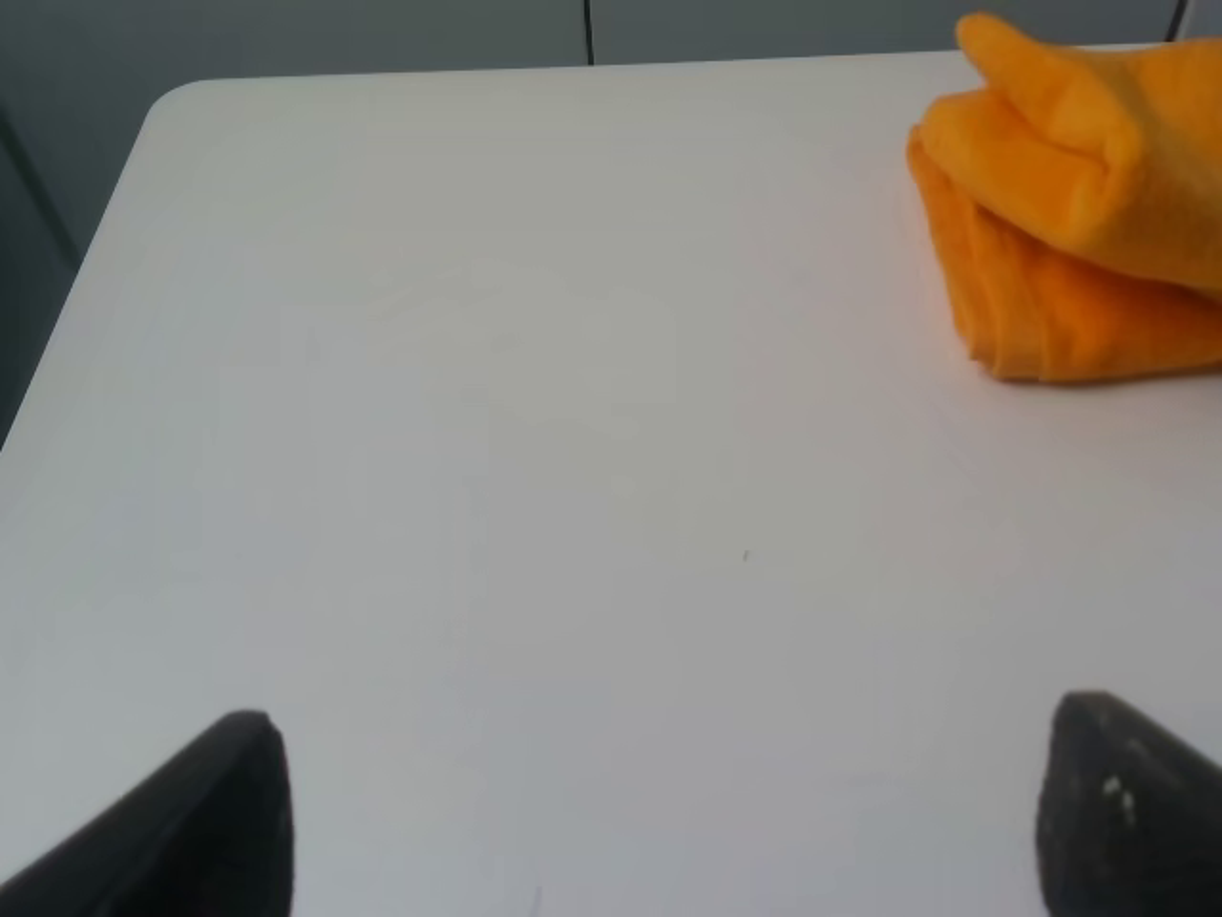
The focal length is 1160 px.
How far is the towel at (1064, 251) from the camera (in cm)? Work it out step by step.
True size ~ 13.6 cm
Opposite edges: (1064, 48), (1064, 381)
Size in the image = 381 - 48 = 333 px
Distance = focal length * true size / size in the image = 1160 * 13.6 / 333 = 47.4 cm
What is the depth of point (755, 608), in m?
0.42
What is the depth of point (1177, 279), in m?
0.45
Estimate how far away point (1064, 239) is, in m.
0.45
